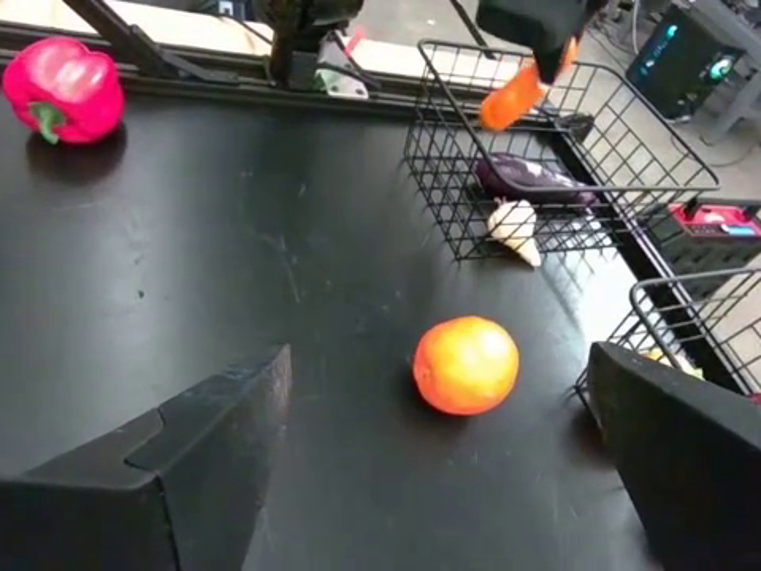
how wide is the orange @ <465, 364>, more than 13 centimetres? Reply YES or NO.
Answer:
NO
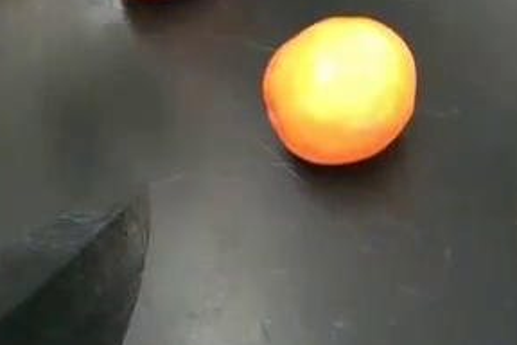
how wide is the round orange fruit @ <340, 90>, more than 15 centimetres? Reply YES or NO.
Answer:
NO
